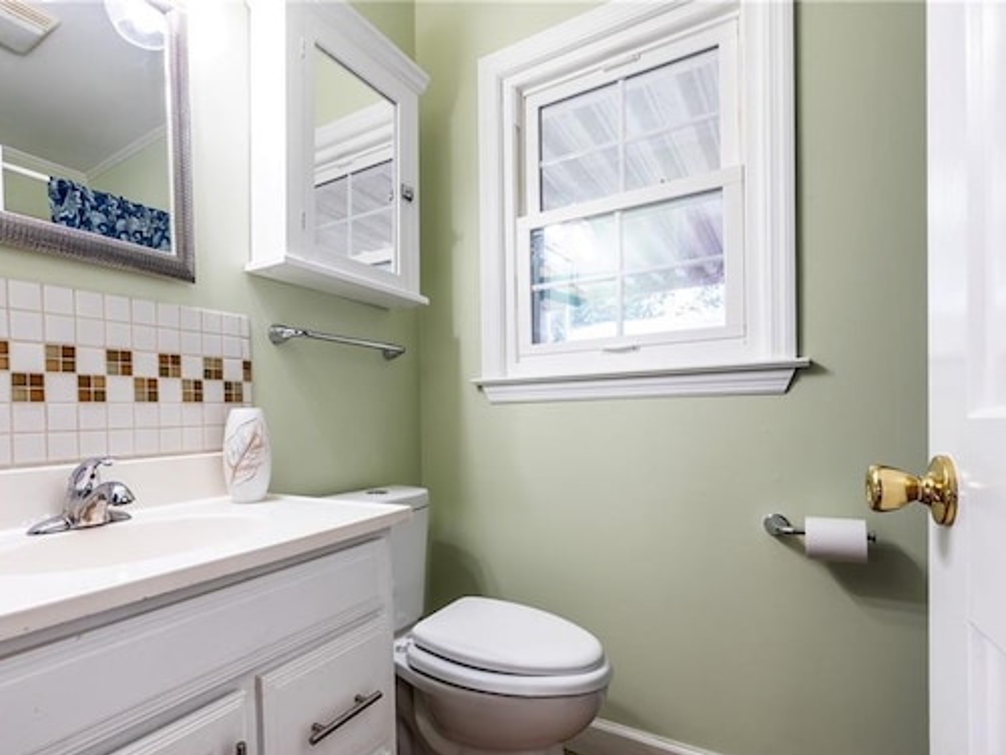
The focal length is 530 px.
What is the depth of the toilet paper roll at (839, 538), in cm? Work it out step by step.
Endpoints: (802, 538), (869, 542)
Real size: about 14.2 cm
Apparent size = sqrt((869 - 802)^2 + (542 - 538)^2) = 67 px
Distance from the camera = focal length * real size / apparent size = 530 * 14.2 / 67 = 112.3 cm
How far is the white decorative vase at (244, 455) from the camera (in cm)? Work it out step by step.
Endpoints: (247, 407), (247, 502)
Real size: about 20.0 cm
Apparent size = 502 - 407 = 95 px
Distance from the camera = focal length * real size / apparent size = 530 * 20.0 / 95 = 111.6 cm
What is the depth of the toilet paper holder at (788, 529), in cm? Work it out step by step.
Endpoints: (762, 519), (877, 542)
Real size: about 27.4 cm
Apparent size = sqrt((877 - 762)^2 + (542 - 519)^2) = 117 px
Distance from the camera = focal length * real size / apparent size = 530 * 27.4 / 117 = 124.1 cm
